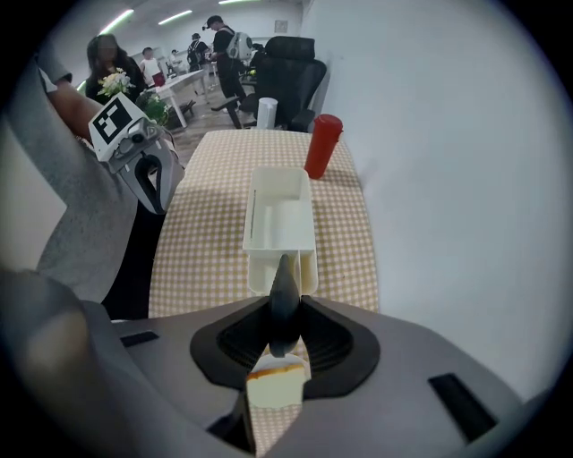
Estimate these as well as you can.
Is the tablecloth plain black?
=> No, it's checkered
I want to know how far the spot at column 284, row 301 is from the camera. (in centimeters)
=> 9
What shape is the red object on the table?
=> Cylindrical
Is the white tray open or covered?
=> The white tray is open at the top.
